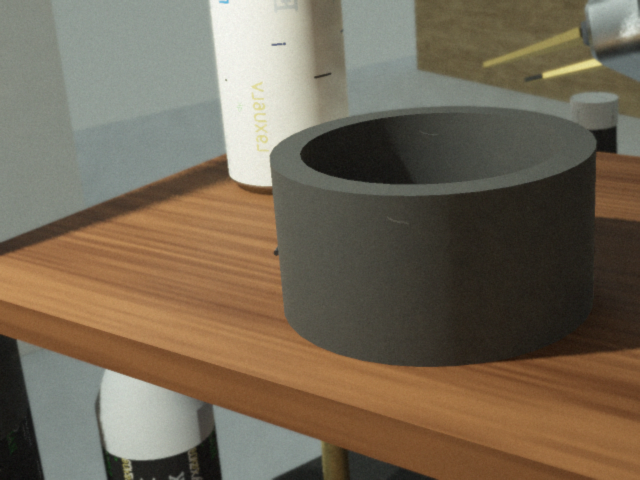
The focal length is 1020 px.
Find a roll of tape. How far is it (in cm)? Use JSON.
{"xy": [436, 240], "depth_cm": 25.7}
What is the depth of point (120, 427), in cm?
50.3
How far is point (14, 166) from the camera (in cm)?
260.0
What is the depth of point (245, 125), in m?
0.410
